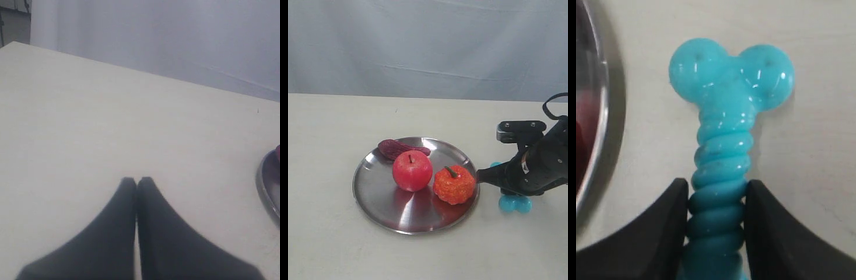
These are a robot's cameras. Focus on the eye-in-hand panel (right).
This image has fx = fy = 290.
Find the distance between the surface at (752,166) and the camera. Roughly 14.8 cm
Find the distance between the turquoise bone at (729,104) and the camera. Roughly 12.2 cm
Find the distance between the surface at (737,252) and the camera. Roughly 10.7 cm
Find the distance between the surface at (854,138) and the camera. Roughly 15.0 cm
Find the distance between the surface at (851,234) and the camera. Roughly 14.4 cm
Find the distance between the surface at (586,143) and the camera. Roughly 14.5 cm
